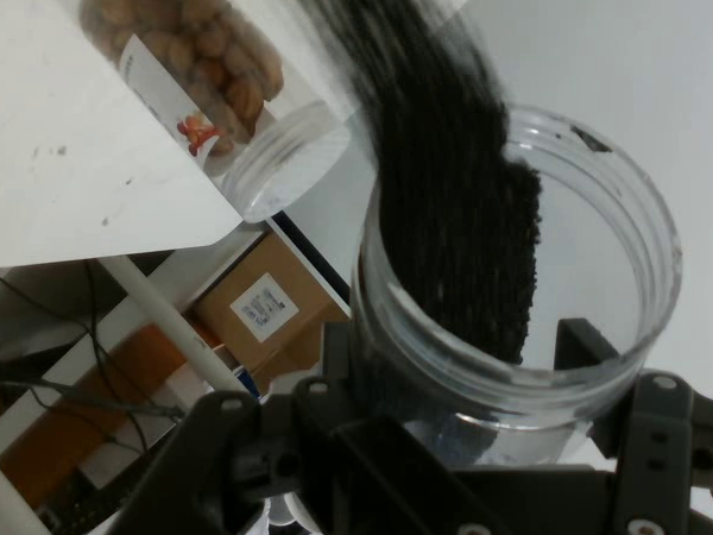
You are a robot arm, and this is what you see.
**Question:** depth check: point (69, 441) beyond the black linkage at pixel (360, 478)? Yes or no?
**Answer:** Yes

**Question:** Find the depth of point (668, 165). [cm]
**Answer:** Roughly 87.3 cm

**Question:** What is the depth value of point (119, 25) in cm?
**Answer:** Roughly 31.5 cm

